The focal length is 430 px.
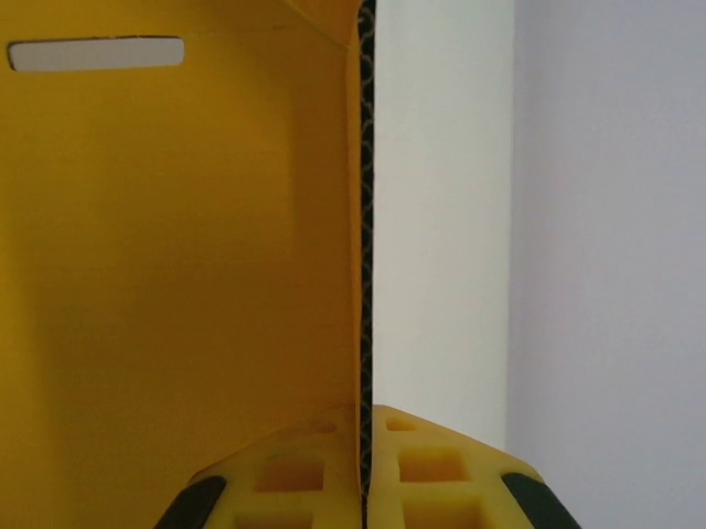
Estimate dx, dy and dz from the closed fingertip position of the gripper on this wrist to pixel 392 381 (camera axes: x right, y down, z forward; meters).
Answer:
(0.025, 0.048, 0.212)

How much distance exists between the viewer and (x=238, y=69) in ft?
0.320

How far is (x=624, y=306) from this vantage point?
0.456m

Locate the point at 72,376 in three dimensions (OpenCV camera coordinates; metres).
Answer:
(-0.072, 0.029, 0.109)

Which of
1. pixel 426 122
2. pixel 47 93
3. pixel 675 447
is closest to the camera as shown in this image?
pixel 47 93

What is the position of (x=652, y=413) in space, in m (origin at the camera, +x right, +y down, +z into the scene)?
(0.317, 0.160, 0.455)

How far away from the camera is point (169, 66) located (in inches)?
3.79

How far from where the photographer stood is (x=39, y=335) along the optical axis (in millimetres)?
106

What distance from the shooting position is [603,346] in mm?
475

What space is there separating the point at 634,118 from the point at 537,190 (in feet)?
0.372

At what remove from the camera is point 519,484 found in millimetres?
61

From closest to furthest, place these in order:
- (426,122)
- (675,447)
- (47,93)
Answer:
(47,93), (426,122), (675,447)

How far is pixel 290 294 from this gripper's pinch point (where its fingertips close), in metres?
0.036

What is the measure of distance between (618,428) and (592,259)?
19.3cm

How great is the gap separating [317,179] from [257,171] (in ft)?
0.046

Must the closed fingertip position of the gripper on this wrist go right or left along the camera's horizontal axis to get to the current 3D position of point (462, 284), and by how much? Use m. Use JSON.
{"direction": "right", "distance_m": 0.099}

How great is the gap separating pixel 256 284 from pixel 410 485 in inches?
2.42

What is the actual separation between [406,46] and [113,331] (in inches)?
9.88

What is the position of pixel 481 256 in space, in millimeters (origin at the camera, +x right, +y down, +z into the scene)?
(128, -8, 438)

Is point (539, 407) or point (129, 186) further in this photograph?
point (539, 407)

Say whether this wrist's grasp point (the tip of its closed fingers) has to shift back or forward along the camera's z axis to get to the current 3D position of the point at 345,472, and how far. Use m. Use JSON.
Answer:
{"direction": "back", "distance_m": 0.028}

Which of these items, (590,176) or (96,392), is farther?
(590,176)

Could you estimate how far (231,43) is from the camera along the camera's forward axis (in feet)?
0.315

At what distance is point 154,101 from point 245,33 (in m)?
0.026

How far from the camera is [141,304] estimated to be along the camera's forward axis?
0.106m

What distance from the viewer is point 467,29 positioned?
355 mm

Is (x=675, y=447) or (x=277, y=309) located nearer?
(x=277, y=309)
